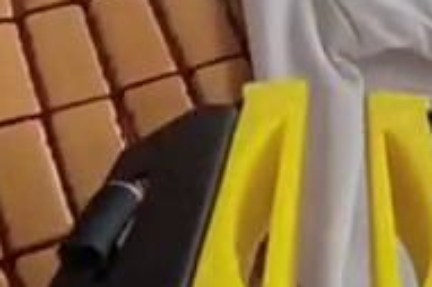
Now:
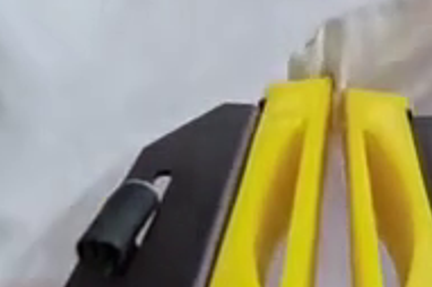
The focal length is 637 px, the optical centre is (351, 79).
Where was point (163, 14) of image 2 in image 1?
out of view
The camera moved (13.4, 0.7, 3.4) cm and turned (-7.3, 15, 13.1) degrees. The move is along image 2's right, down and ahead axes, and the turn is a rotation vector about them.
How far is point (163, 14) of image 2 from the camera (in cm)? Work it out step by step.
Match in image 1: out of view, so can't triangulate
Depth ≈ 26.1 cm
